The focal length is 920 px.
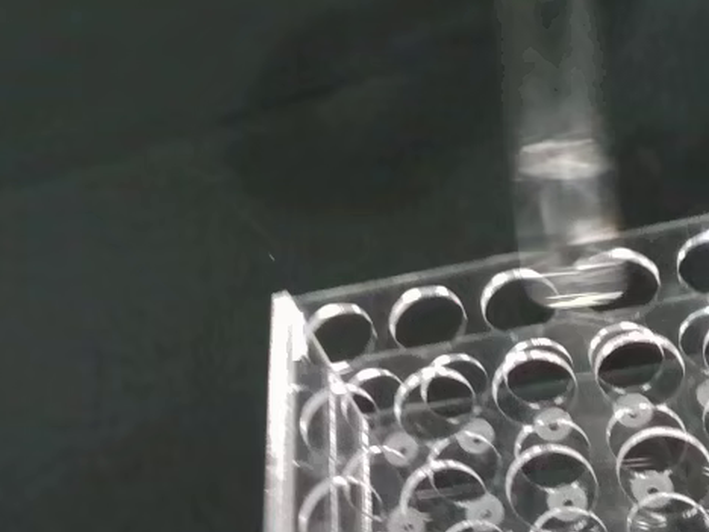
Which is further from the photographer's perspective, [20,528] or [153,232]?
[153,232]

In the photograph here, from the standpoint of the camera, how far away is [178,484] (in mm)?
307

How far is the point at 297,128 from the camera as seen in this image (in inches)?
15.47

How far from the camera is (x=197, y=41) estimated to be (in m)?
0.45

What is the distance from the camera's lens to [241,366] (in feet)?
1.08

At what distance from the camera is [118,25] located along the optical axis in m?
0.48

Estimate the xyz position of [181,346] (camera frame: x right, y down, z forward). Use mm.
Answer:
(-64, 30, 342)

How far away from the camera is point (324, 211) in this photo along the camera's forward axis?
1.183ft

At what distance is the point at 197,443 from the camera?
0.31 meters

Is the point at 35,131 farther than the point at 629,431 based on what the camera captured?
Yes

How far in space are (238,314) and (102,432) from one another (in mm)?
63

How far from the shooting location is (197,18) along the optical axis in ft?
1.51

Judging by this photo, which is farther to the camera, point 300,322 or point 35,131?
point 35,131

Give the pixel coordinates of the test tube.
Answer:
[558,156]

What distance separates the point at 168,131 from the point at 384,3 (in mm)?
114

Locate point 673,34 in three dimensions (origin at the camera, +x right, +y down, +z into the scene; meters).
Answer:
(0.125, -0.091, 0.363)

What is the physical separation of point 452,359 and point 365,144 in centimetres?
16.5

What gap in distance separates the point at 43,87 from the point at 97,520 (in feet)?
0.79
